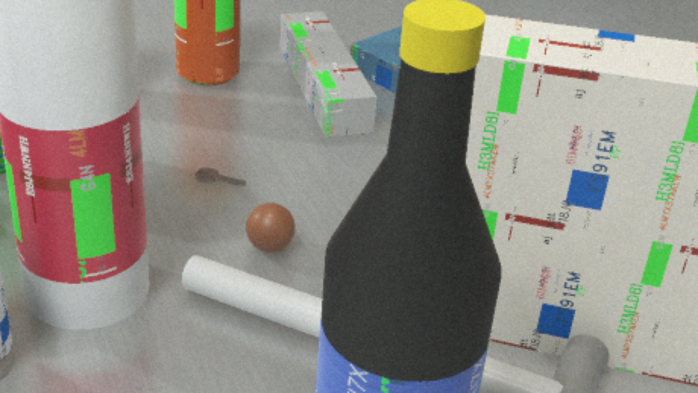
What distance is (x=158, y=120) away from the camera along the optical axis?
89.3 cm

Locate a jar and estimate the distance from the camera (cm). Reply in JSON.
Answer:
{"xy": [207, 11], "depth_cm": 90.5}

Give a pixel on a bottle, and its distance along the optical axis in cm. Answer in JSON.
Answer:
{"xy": [67, 96], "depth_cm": 55.7}

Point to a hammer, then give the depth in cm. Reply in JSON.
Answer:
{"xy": [501, 383], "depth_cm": 61.4}

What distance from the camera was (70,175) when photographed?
586 millimetres

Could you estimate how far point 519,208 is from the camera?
0.617 m

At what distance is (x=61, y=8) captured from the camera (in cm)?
52.7

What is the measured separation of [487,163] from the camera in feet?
1.984

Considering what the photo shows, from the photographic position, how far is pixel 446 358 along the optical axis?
42.3 centimetres

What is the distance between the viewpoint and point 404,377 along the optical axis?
0.425 metres
